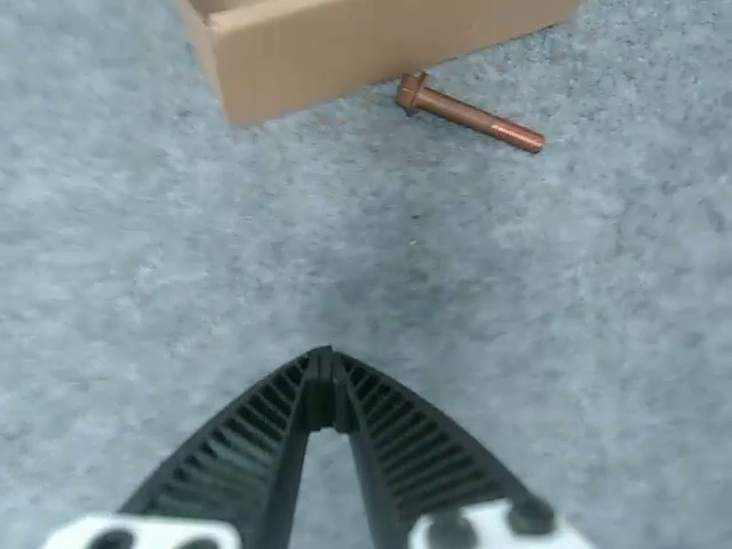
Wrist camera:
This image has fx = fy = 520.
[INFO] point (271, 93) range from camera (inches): 8.7
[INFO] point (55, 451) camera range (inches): 7.8
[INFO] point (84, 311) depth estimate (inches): 8.3
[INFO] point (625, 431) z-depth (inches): 9.2
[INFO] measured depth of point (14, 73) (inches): 9.0
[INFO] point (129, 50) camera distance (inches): 9.4
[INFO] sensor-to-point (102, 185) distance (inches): 8.8
